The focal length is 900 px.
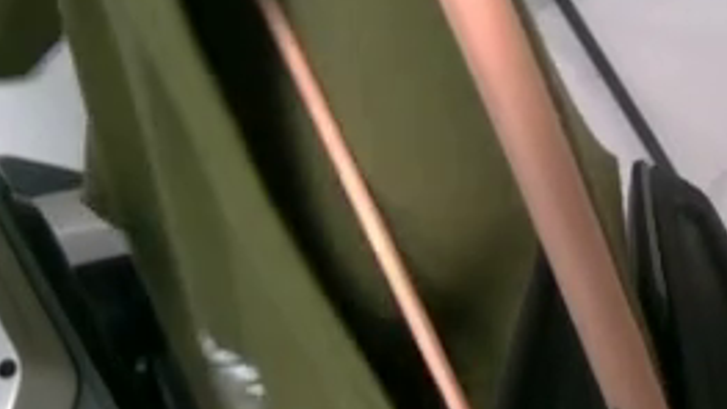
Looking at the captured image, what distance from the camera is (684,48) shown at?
1239mm

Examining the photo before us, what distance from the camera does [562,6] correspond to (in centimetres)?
124.8

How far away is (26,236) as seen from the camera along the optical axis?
1.398ft

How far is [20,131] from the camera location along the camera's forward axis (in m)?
1.15

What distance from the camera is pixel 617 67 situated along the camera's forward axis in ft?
4.02
